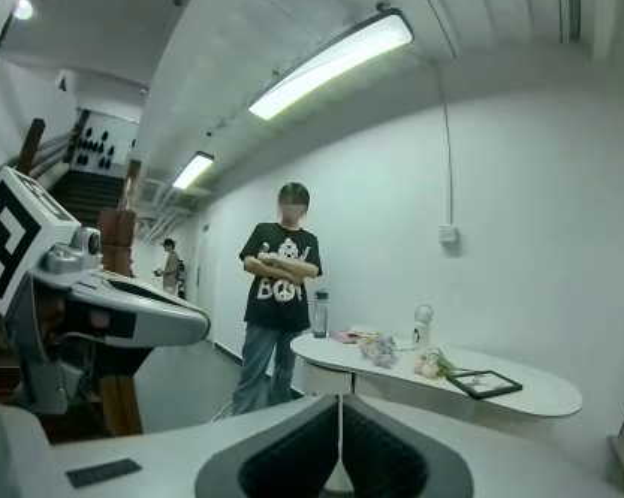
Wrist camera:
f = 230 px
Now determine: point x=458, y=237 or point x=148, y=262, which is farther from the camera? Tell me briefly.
That's point x=148, y=262.
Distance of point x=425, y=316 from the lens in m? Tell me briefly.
Estimated at 0.905 metres.
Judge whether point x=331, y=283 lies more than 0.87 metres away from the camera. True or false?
True
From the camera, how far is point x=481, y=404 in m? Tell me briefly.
Approximately 0.404 metres.
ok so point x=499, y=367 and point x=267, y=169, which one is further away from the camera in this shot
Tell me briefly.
Farther: point x=267, y=169
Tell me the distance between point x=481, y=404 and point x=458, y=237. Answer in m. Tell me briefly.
Around 0.816 metres, point to point.
